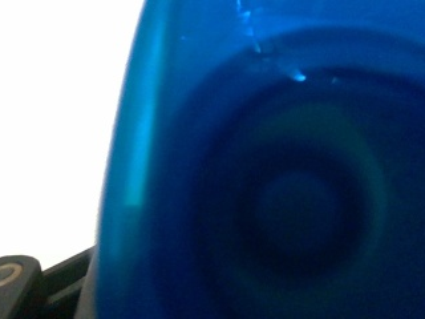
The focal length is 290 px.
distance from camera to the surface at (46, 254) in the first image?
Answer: 7.2 in.
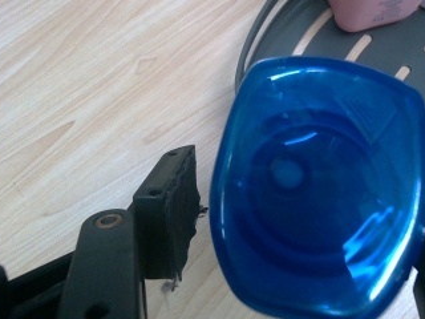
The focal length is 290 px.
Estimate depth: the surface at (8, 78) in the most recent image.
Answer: 10.5 in.
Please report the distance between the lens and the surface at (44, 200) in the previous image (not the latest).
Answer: 7.4 in.
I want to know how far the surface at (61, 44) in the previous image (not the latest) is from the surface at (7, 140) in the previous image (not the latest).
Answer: 2.8 in.
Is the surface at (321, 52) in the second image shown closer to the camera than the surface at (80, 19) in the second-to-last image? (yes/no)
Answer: No.
